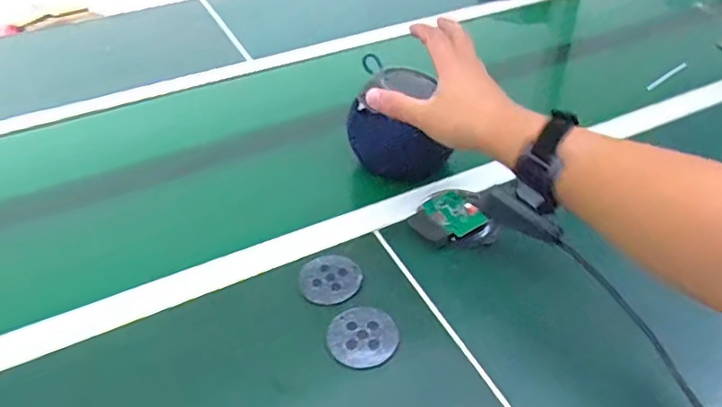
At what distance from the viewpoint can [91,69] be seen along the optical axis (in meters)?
1.20

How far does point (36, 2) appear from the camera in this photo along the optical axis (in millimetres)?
2021

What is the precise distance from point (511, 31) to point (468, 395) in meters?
1.06

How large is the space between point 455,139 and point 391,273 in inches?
5.92

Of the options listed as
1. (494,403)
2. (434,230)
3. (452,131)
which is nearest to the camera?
(494,403)

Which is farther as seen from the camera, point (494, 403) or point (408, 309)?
point (408, 309)

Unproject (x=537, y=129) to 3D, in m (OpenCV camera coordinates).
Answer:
(0.144, -0.060, 0.429)

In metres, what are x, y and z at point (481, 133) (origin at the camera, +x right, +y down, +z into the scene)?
(0.106, -0.062, 0.464)

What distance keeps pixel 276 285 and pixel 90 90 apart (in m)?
0.95

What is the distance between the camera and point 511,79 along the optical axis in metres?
1.37

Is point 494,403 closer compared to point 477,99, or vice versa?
point 494,403

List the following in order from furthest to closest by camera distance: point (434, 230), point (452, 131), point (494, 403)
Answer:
point (434, 230) > point (452, 131) > point (494, 403)

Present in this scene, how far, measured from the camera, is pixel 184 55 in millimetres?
1142

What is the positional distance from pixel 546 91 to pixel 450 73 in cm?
90.4

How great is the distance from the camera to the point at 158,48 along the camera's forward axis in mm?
1149

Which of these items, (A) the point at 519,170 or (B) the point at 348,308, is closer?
(A) the point at 519,170

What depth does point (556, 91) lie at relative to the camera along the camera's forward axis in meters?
1.31

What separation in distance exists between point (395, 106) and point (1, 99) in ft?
3.72

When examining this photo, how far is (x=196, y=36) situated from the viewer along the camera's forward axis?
44.14 inches

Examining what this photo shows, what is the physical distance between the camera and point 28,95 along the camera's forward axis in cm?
122.4

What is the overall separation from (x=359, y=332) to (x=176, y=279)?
246 millimetres

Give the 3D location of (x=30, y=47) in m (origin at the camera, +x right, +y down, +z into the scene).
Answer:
(-0.733, -0.346, 1.172)

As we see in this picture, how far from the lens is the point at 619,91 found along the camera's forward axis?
132.6 centimetres
